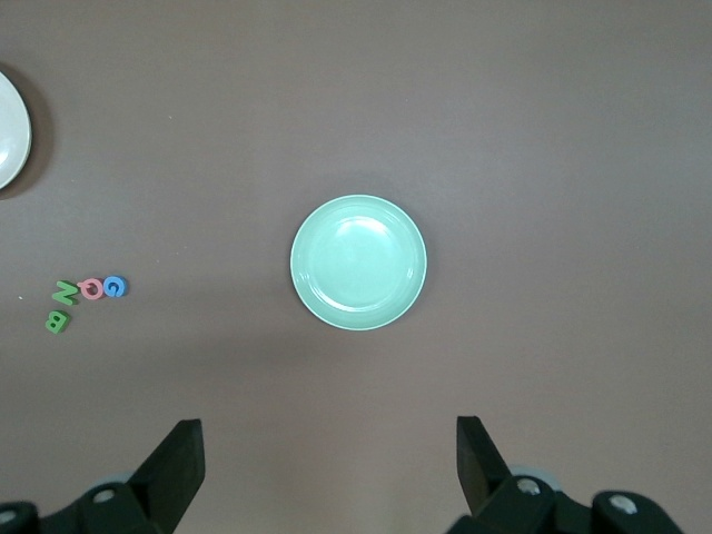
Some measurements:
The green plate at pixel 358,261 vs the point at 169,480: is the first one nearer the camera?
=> Nope
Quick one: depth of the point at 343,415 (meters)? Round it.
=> ~0.68 meters
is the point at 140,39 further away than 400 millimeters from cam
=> Yep
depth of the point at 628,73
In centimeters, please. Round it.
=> ~63 centimeters
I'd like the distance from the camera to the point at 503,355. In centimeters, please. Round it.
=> ~67 centimeters
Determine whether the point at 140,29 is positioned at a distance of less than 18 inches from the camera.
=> Nope
